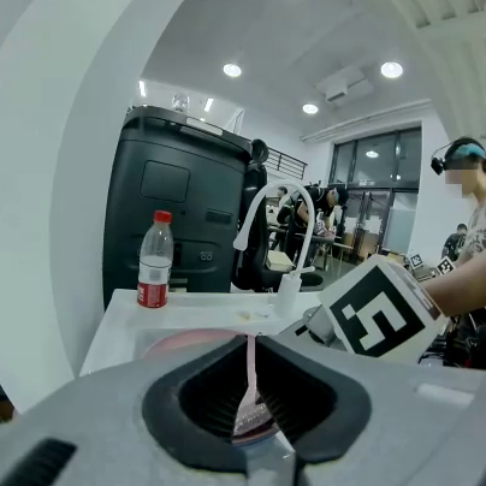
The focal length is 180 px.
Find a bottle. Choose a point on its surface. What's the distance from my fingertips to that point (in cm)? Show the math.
Where the fingertips would meet: pixel (265, 331), depth ≈ 11.0 cm
Bottle: pixel (158, 243), depth ≈ 32.0 cm
Forward = object depth − fingertip depth = 32.0 − 11.0 = 21.0 cm
Right of the fingertips ≈ -18.8 cm
Down from the fingertips ≈ -6.2 cm
Total distance = √(forward² + right² + down²) = √(21.0² + (-18.8)² + (-6.2)²) = 28.9 cm
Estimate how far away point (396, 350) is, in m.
0.09
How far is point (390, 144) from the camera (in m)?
3.90
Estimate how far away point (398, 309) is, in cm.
9.3
